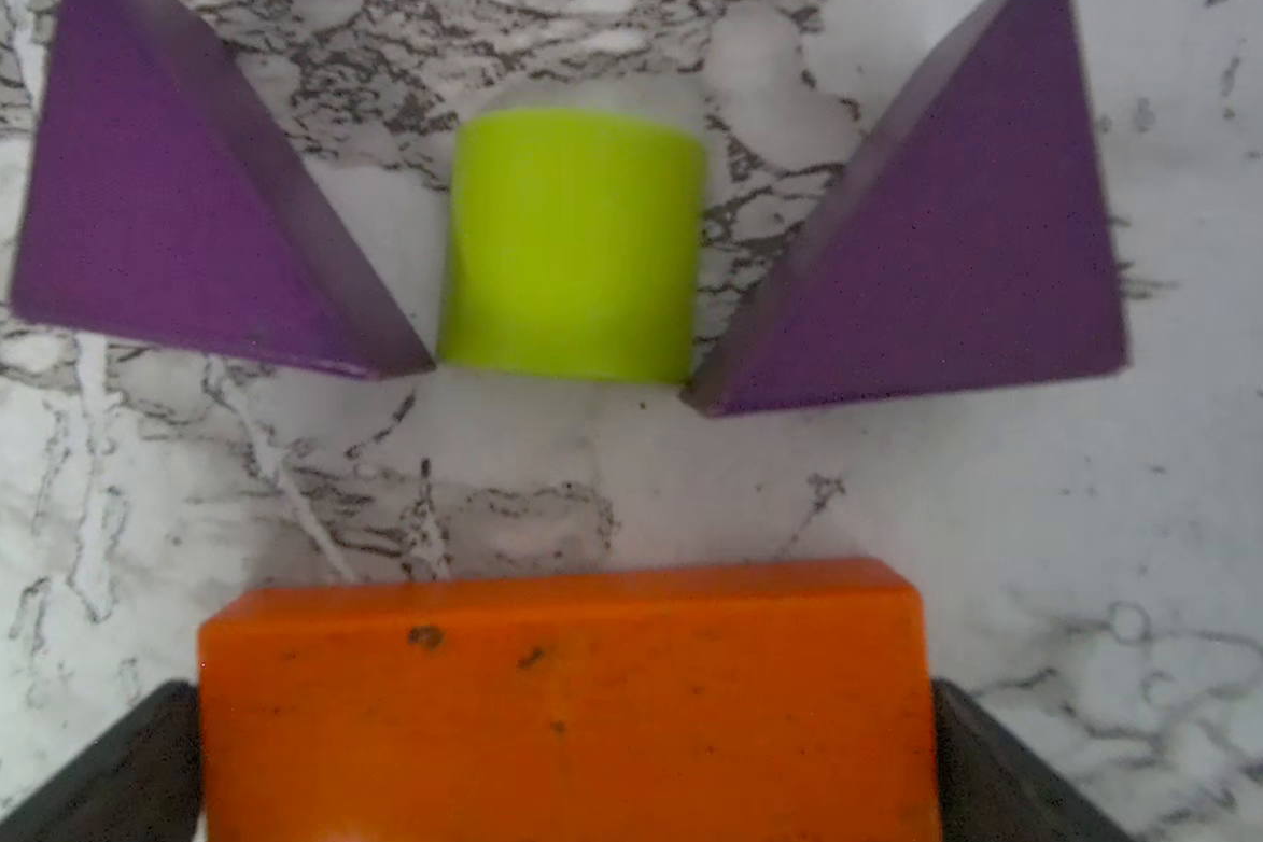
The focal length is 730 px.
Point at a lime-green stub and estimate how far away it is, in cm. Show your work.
Pixel: (576, 244)
Edge pixels: (448, 233), (700, 254)
Apparent size = sqrt((700 - 448)^2 + (254 - 233)^2) = 253 px
True size: about 3.3 cm
Distance from the camera = focal length * true size / apparent size = 730 * 3.3 / 253 = 9.5 cm
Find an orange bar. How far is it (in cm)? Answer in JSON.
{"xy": [563, 738], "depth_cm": 8.6}
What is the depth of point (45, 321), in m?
0.08
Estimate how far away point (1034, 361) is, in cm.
7.0
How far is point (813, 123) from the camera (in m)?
0.10
